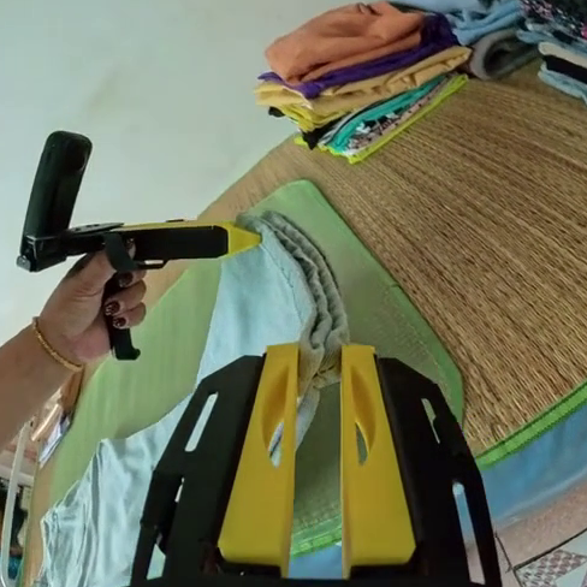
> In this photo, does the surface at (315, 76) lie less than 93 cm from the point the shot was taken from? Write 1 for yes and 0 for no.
1
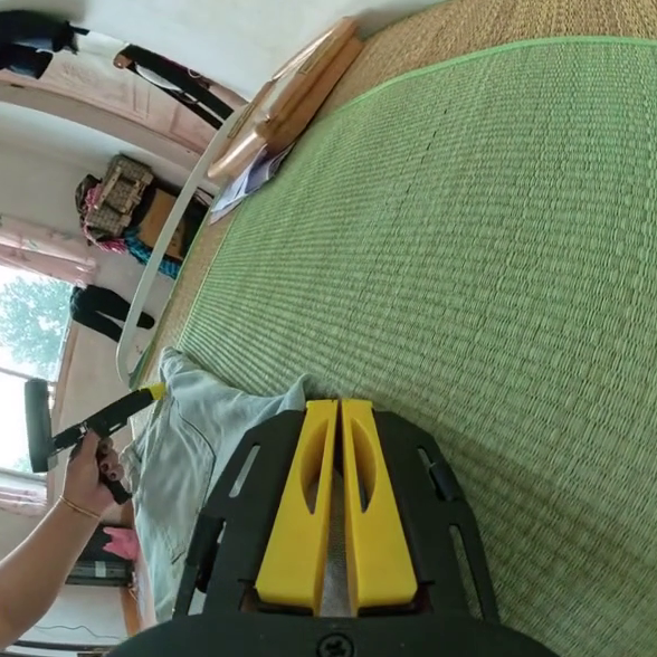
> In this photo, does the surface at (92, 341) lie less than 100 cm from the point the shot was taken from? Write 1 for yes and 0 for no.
0
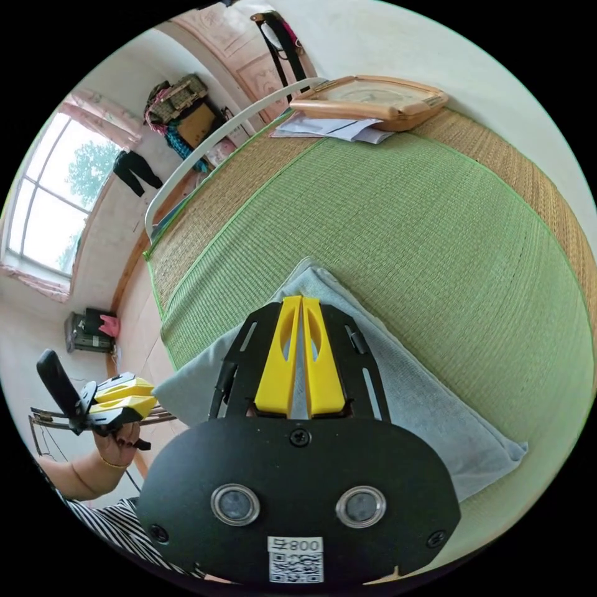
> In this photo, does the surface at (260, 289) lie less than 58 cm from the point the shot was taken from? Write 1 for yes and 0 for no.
1
